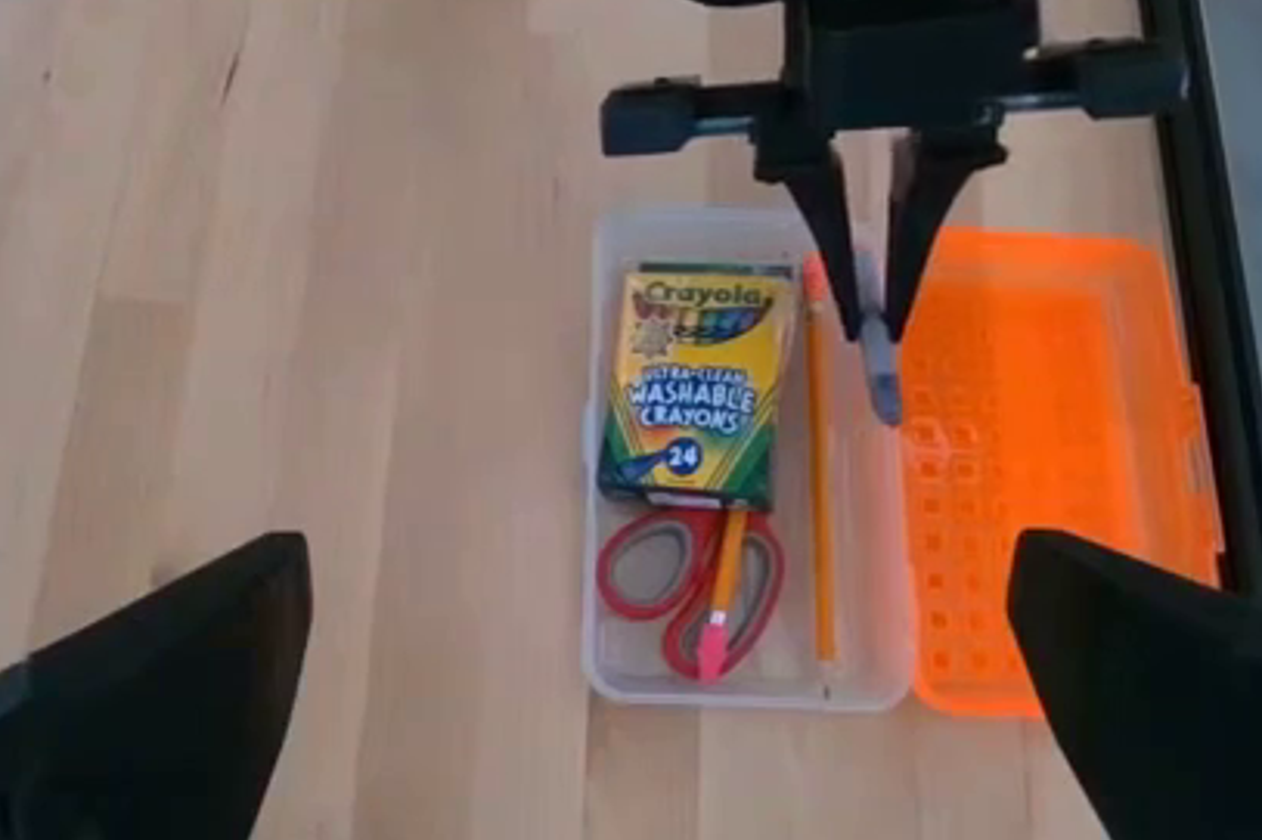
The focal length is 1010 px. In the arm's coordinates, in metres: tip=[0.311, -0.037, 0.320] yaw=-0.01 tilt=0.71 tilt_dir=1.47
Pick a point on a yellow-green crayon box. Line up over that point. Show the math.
Yellow-green crayon box: at (711, 314)
Spot straight below the gripper: (510, 724)
Offset right in the picture ~ 0.081 m
Offset up in the picture ~ 0.167 m
Picture right, in the arm's axes = (cos(yaw), sin(yaw)) = (cos(-0.01), sin(-0.01)) = (1.000, -0.010)
Picture up, in the arm's axes = (-sin(yaw), cos(yaw)) = (0.010, 1.000)
Move = offset right * picture right + offset up * picture up = 0.081 * (1.000, -0.010) + 0.167 * (0.010, 1.000) = (0.083, 0.166) m
New position = tip + move = (0.311, -0.037) + (0.083, 0.166) = (0.394, 0.129) m
Length of the move = sqrt(0.083**2 + 0.166**2) = 0.186 m
Already lined up (within 0.02 m)? 0.186 >= 0.02, so no
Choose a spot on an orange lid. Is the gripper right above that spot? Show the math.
Orange lid: at (1055, 410)
Spot straight below the gripper: (510, 724)
Offset right in the picture ~ 0.256 m
Offset up in the picture ~ 0.143 m
Picture right, in the arm's axes = (cos(yaw), sin(yaw)) = (cos(-0.01), sin(-0.01)) = (1.000, -0.010)
Picture up, in the arm's axes = (-sin(yaw), cos(yaw)) = (0.010, 1.000)
Move = offset right * picture right + offset up * picture up = 0.256 * (1.000, -0.010) + 0.143 * (0.010, 1.000) = (0.257, 0.140) m
New position = tip + move = (0.311, -0.037) + (0.257, 0.140) = (0.568, 0.103) m
Length of the move = sqrt(0.257**2 + 0.140**2) = 0.293 m
Lined up (within 0.02 m)? 0.293 >= 0.02, so no
